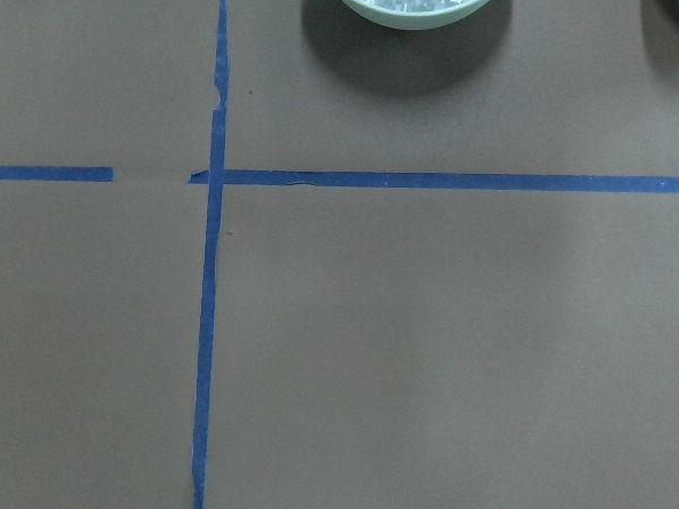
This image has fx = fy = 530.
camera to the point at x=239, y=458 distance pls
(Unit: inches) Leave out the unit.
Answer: 13.4
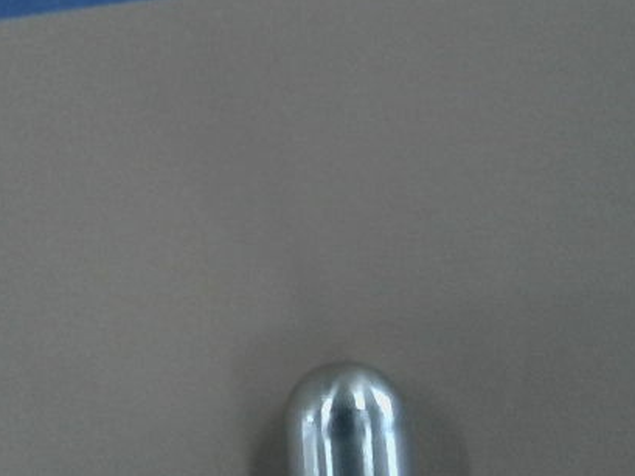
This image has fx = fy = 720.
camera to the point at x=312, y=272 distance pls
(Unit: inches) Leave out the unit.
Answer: 6.2
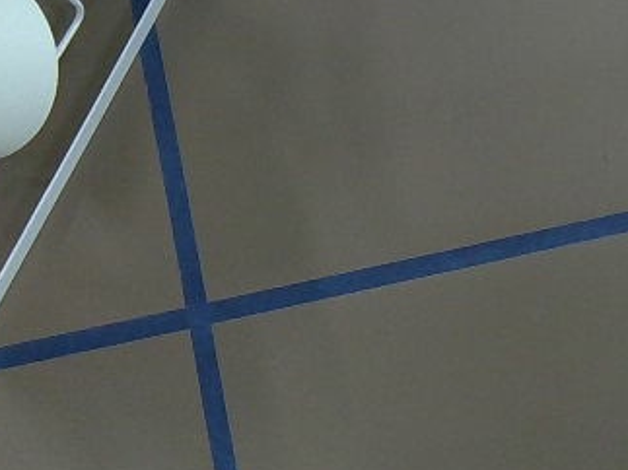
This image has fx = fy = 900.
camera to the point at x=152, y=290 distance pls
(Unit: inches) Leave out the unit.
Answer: 17.1
